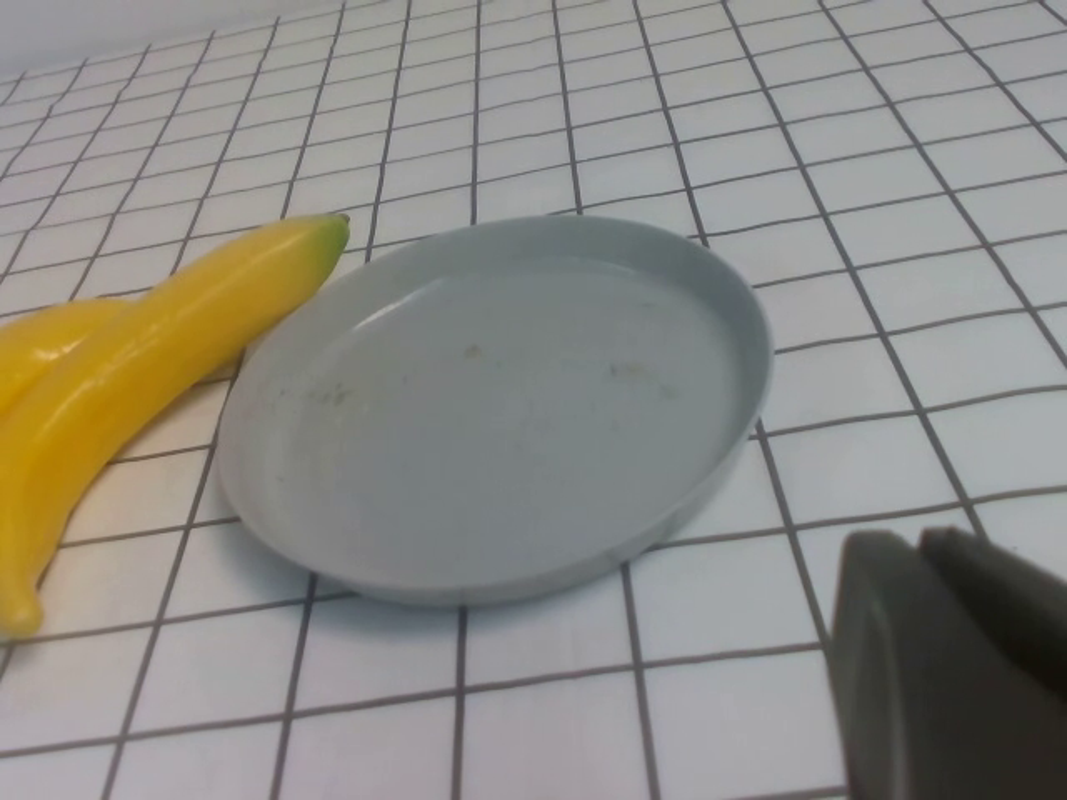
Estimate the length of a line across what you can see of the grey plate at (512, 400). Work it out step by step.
True span ≈ 17.8 cm
Edges: (222, 481), (768, 344)
Apparent span = √((768 - 222)² + (481 - 344)²) = 563 px
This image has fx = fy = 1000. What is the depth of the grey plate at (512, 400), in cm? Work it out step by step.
Depth = focal length · true span / apparent span = 1000 · 17.8 / 563 = 31.6 cm
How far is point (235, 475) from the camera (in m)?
0.321
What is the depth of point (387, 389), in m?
0.361
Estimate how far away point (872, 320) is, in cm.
34.3
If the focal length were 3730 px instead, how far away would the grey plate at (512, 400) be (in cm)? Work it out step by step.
Depth = focal length · true span / apparent span = 3730 · 17.8 / 563 = 117.9 cm
